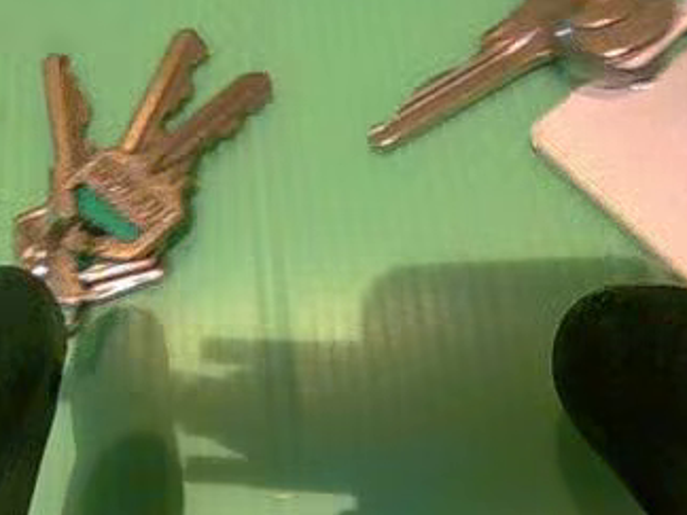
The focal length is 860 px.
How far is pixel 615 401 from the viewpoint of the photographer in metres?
0.10

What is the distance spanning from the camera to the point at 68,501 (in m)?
0.13

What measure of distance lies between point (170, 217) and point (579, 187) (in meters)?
0.07

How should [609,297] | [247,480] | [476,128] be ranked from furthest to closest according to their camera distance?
[476,128] → [247,480] → [609,297]

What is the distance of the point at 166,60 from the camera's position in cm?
16.0

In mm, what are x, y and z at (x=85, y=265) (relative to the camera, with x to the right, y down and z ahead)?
(-44, 1, 144)

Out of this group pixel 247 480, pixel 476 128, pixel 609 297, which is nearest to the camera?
pixel 609 297

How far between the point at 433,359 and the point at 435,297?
0.01 m

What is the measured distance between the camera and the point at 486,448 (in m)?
0.13

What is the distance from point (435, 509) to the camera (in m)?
0.13

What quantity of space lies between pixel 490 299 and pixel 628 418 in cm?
4.8

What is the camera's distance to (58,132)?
156mm

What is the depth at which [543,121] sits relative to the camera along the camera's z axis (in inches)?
5.88

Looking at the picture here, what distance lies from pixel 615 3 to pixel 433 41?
0.03m

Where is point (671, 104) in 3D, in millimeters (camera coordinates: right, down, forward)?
(54, -25, 148)

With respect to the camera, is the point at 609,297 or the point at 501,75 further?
the point at 501,75

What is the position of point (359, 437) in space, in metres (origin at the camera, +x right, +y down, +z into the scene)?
(0.002, 0.028, 0.133)

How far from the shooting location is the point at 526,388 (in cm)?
13.4

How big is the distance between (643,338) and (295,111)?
87 millimetres

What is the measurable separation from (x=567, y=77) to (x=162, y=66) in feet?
0.24

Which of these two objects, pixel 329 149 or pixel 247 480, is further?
pixel 329 149

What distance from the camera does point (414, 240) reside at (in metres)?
0.14
